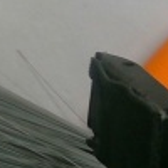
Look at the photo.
I'd like the distance from the camera to pixel x=110, y=24. Answer in inches. -> 8 inches.
depth from camera for pixel x=135, y=98
Answer in inches. -> 3 inches.
Where along the depth axis is pixel x=10, y=128, counting from the camera? Answer in inches. -> 6 inches.
If I drew a straight line from pixel x=137, y=89 to pixel x=29, y=118, how long would it be? Answer in inches. -> 3 inches.
pixel x=78, y=7 or pixel x=137, y=89 nearer to camera -> Pixel x=137, y=89.
Estimate the distance from the camera to pixel x=29, y=118. Answer in inches. -> 6 inches.
